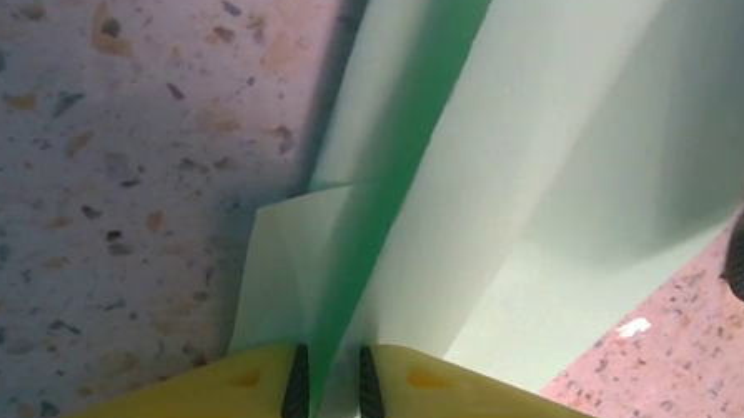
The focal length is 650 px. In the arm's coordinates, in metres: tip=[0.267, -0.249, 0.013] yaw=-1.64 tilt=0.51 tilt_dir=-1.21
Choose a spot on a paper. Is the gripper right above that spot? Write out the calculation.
Paper: at (576, 70)
Where the gripper would land: (335, 373)
Offset right in the image: about 0.041 m
Offset up in the image: about 0.040 m
Image right, in the arm's axes = (cos(yaw), sin(yaw)) = (cos(-1.64), sin(-1.64)) = (-0.069, -0.998)
Image up, in the arm's axes = (-sin(yaw), cos(yaw)) = (0.998, -0.069)
Move = offset right * image right + offset up * image up = 0.041 * (-0.069, -0.998) + 0.040 * (0.998, -0.069) = (0.037, -0.044) m
New position = tip + move = (0.267, -0.249) + (0.037, -0.044) = (0.304, -0.293) m
Length of the move = sqrt(0.037^2 + (-0.044)^2) = 0.057 m
Lined up (within 0.02 m)? 0.057 >= 0.02, so no
